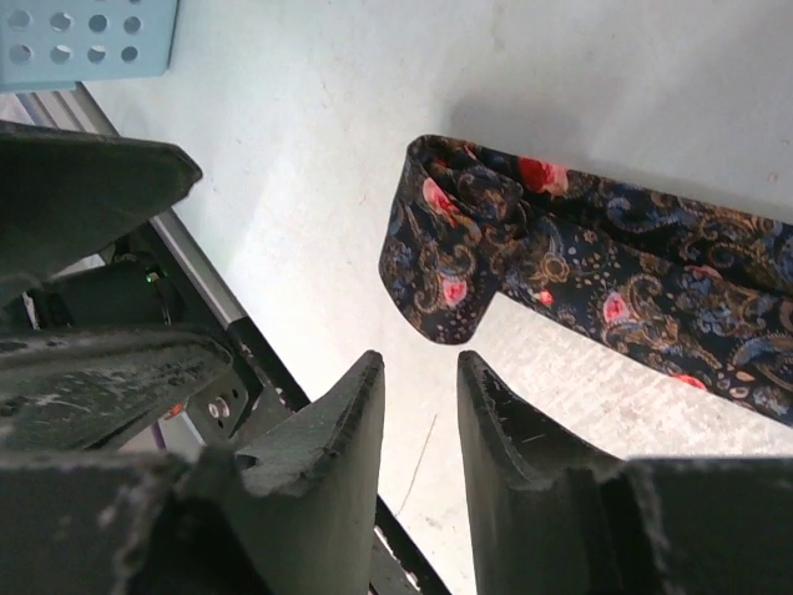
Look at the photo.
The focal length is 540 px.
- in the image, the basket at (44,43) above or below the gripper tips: above
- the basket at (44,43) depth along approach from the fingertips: 149 millimeters
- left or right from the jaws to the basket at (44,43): left
